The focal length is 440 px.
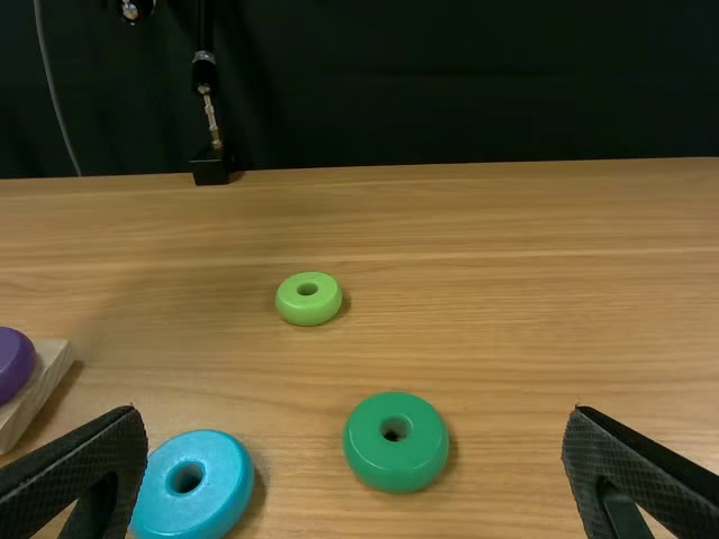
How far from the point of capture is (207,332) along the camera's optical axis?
13.50 inches

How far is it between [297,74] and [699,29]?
54.2 centimetres

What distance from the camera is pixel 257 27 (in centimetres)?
61.8

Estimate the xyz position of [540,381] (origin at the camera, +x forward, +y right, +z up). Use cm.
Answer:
(28.6, 12.4, -7.3)

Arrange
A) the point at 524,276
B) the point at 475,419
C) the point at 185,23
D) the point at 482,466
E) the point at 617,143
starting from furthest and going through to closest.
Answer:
the point at 617,143
the point at 185,23
the point at 524,276
the point at 475,419
the point at 482,466

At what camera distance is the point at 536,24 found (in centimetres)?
58.0

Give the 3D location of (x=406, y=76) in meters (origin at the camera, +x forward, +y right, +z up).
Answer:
(0.632, 0.078, 0.284)

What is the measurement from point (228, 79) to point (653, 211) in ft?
1.947

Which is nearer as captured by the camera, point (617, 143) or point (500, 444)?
point (500, 444)

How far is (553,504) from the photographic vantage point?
8.69 inches

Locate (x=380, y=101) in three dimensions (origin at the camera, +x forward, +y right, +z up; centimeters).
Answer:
(65.5, 4.2, 25.6)

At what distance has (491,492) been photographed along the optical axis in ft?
0.747

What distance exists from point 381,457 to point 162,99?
644 mm

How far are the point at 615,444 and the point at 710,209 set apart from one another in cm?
52.2

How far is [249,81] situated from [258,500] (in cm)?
60.2

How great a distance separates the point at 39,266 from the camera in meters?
0.437

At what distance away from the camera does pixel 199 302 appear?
14.77 inches

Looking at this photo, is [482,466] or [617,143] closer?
[482,466]

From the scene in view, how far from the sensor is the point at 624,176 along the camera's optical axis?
54.0cm

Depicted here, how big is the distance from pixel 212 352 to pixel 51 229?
32.5 cm

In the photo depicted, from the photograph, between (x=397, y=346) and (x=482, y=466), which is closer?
(x=482, y=466)

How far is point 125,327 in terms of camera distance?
35.3 centimetres

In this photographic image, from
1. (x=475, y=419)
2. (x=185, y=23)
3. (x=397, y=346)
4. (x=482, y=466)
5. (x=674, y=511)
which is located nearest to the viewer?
(x=674, y=511)
